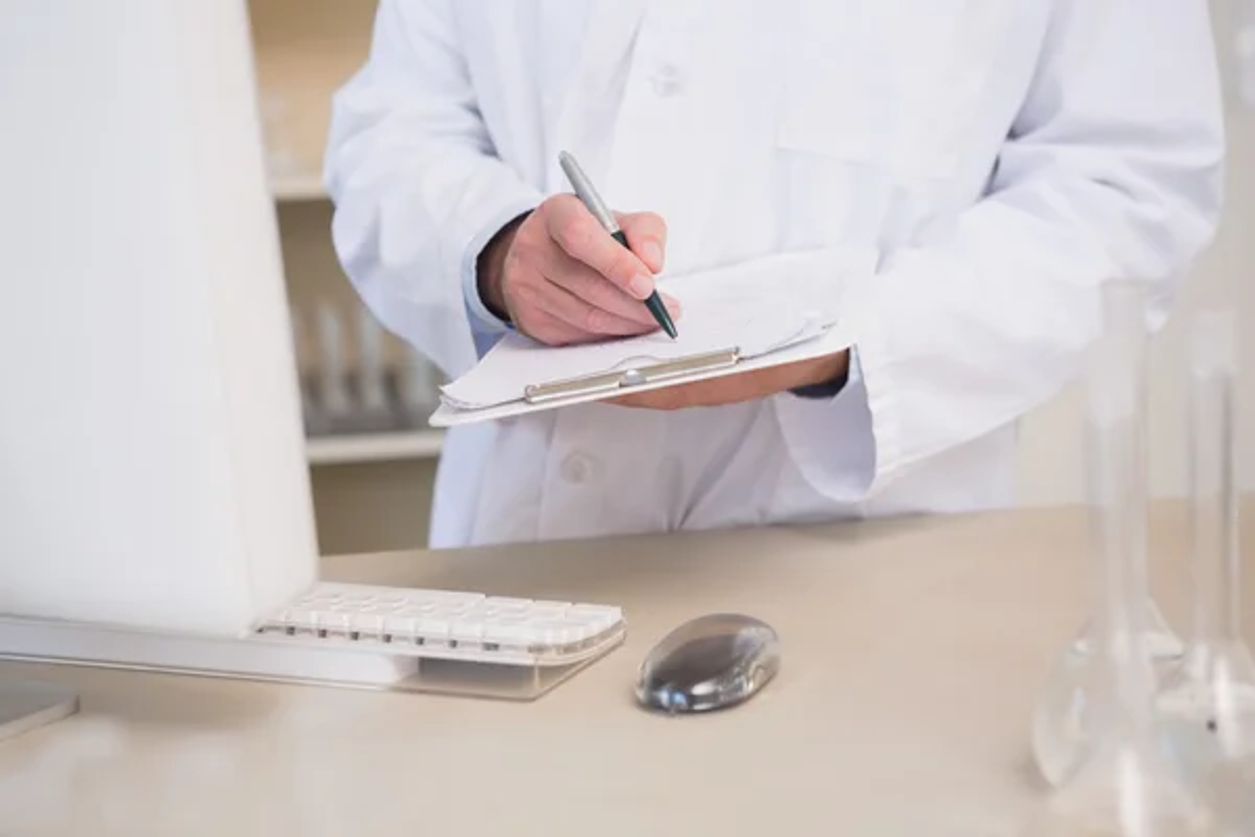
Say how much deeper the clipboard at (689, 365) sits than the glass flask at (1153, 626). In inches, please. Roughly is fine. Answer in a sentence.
The depth of the clipboard at (689, 365) exceeds that of the glass flask at (1153, 626) by 10 inches.
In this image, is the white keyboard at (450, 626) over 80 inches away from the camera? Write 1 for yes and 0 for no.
0
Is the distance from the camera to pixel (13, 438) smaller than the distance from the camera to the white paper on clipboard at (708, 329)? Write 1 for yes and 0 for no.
1
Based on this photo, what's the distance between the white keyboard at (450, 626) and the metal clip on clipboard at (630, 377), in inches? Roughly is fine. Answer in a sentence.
The white keyboard at (450, 626) and the metal clip on clipboard at (630, 377) sit about 6 inches from each other.
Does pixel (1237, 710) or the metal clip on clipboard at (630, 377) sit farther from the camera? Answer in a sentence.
Of the pair pixel (1237, 710) and the metal clip on clipboard at (630, 377), the one farther out is the metal clip on clipboard at (630, 377).
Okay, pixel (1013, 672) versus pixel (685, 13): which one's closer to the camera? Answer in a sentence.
In the depth comparison of pixel (1013, 672) and pixel (685, 13), the closer one is pixel (1013, 672).
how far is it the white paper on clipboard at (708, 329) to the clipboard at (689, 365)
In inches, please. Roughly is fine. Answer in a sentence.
The real-world distance between the white paper on clipboard at (708, 329) and the clipboard at (689, 365) is approximately 4 inches.
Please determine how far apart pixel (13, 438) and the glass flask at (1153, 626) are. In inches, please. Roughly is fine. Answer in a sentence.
The Euclidean distance from pixel (13, 438) to the glass flask at (1153, 626) measures 19 inches.
